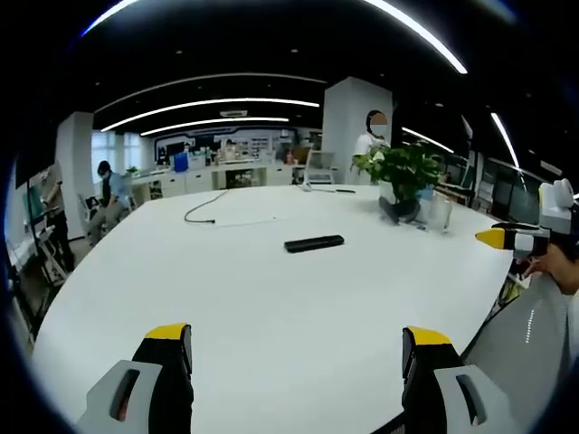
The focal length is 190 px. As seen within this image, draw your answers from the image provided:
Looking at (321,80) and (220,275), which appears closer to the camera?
(220,275)

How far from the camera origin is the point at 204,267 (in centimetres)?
36.2

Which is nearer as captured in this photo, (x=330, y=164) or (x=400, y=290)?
(x=400, y=290)

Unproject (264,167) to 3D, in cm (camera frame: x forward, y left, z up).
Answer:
(263.2, 50.6, 94.2)

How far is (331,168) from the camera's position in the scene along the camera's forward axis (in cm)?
292.6

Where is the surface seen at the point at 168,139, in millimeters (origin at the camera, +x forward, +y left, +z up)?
(3412, 3153, 2244)

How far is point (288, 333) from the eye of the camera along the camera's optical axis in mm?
234

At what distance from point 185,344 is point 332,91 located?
4.053 m

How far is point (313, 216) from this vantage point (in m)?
0.658

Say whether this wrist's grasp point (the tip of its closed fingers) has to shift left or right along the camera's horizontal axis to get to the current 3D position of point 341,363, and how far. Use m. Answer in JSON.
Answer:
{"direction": "right", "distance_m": 0.054}

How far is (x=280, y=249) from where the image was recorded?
0.446 m

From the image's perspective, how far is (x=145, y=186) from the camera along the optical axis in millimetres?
2419

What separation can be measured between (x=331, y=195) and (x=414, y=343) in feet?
3.062

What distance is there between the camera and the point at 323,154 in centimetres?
273.6

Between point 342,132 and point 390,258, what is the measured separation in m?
3.154

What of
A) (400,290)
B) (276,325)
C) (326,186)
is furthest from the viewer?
(326,186)

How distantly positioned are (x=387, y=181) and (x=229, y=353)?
2.510ft

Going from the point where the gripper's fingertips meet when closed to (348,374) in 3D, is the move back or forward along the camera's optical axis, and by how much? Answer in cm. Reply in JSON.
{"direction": "forward", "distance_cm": 4.9}

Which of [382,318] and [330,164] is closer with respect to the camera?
[382,318]

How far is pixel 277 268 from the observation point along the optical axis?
0.372m

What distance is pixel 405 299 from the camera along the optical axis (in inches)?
11.29

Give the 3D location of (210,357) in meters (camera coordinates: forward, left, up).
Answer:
(0.182, 0.111, -0.156)

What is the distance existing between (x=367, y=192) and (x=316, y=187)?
0.321 metres

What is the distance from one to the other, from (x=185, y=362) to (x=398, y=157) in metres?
0.836

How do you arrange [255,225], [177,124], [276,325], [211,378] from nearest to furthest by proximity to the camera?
[211,378]
[276,325]
[255,225]
[177,124]

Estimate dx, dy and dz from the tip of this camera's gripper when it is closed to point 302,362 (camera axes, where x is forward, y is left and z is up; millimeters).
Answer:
(68, -6, -105)

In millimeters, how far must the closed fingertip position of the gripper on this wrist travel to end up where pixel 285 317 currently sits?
155
